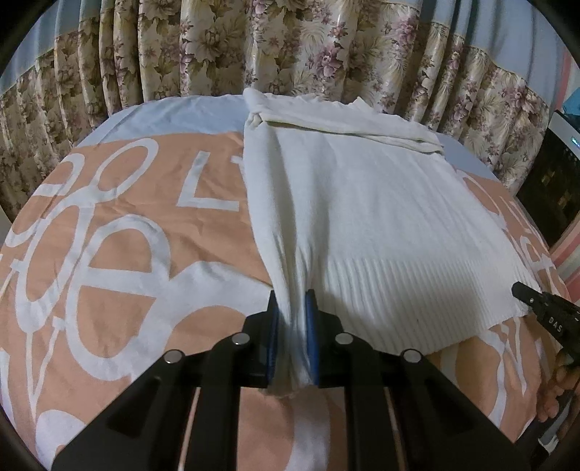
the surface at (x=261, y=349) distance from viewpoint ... 7.5 cm
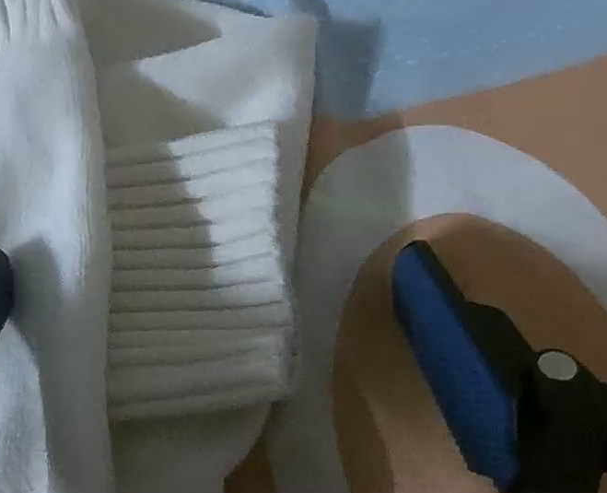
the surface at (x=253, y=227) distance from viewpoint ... 11.9 cm
